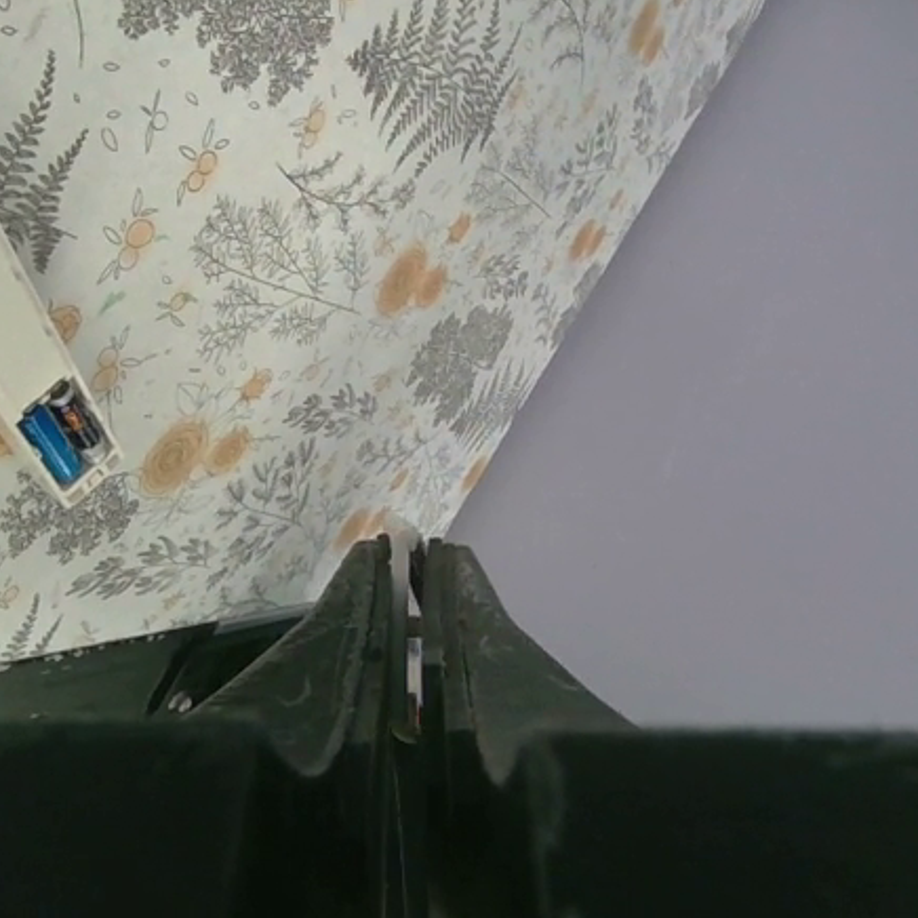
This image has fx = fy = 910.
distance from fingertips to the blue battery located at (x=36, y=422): 0.20 m
